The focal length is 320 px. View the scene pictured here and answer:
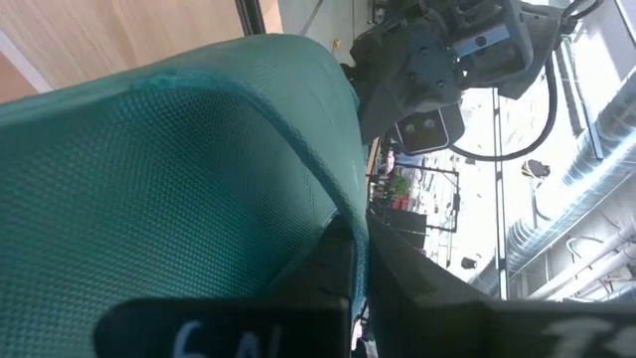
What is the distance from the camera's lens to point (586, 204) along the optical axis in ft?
10.325

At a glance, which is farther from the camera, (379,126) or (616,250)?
(616,250)

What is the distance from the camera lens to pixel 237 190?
10.3 cm

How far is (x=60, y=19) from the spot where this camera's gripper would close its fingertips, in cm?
17.6

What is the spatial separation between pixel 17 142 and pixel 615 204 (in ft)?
13.059

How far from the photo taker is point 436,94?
22.7 cm

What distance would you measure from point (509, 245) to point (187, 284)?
434.3cm

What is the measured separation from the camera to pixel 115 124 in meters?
0.075

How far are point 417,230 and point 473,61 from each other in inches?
155.65

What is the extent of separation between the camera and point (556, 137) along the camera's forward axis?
366.5 cm

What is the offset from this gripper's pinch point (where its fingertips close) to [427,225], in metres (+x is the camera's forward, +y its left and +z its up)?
(3.847, -1.336, -0.559)

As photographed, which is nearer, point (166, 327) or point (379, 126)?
point (166, 327)

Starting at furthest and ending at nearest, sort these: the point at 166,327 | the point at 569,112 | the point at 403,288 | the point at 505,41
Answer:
the point at 569,112
the point at 505,41
the point at 403,288
the point at 166,327

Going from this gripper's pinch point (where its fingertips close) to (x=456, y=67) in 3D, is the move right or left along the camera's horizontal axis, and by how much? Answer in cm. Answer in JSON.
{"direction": "right", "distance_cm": 8.8}

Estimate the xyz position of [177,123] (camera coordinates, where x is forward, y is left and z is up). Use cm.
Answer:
(8.5, 3.7, 1.4)

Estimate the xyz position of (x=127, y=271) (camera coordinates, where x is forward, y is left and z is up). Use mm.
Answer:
(82, 49, -24)

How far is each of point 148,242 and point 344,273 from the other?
5.4cm

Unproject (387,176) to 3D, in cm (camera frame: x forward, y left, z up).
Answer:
(413.8, -88.3, 2.1)

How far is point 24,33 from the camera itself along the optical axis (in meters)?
0.148

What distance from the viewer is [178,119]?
84mm

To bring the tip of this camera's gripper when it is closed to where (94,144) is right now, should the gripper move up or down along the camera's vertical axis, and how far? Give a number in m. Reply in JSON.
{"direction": "up", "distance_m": 0.026}

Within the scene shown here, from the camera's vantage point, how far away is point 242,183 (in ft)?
0.343

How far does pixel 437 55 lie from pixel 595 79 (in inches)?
167.17

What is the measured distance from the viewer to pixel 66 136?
70mm

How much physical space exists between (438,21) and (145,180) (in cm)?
21.3

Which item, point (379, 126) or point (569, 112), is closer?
point (379, 126)

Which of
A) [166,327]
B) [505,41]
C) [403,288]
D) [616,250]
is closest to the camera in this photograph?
[166,327]
